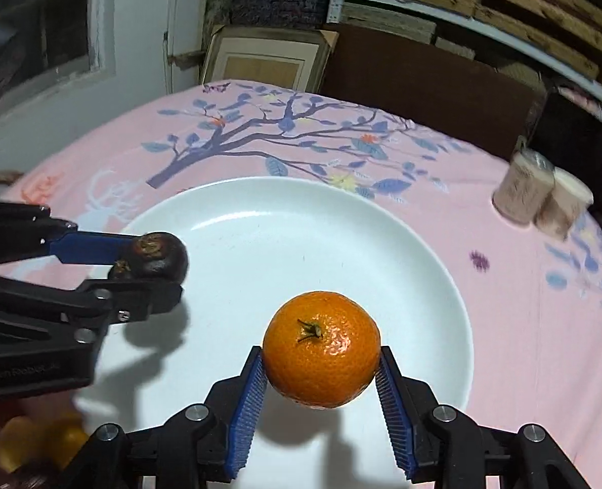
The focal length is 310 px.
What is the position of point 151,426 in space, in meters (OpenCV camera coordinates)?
(-0.087, 0.099, 0.139)

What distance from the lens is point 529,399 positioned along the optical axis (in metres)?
0.168

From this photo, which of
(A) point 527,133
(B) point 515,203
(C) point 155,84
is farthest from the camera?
(C) point 155,84

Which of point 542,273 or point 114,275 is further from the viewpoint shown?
point 542,273

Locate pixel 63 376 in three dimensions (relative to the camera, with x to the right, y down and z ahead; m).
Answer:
(-0.073, 0.037, 0.067)

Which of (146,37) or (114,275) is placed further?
(146,37)

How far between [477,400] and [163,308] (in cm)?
20.8

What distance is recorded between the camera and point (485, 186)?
0.401 m

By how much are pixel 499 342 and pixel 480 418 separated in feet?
0.245

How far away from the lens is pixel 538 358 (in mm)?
196

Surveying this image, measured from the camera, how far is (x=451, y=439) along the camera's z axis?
0.060 m

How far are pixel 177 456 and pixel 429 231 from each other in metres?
0.303

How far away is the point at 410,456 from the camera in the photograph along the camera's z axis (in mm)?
61

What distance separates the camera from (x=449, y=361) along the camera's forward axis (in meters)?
0.167

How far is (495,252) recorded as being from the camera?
29.5 cm

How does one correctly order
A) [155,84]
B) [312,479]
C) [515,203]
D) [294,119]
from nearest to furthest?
[312,479]
[515,203]
[294,119]
[155,84]

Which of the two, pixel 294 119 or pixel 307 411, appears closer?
pixel 307 411

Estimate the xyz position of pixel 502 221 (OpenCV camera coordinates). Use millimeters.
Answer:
(258, -36, 343)

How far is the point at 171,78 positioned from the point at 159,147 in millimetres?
1260

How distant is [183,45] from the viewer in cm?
124.3

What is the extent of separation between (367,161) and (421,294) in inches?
9.25

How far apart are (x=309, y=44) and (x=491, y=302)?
1.273 meters

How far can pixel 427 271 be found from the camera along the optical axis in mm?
218
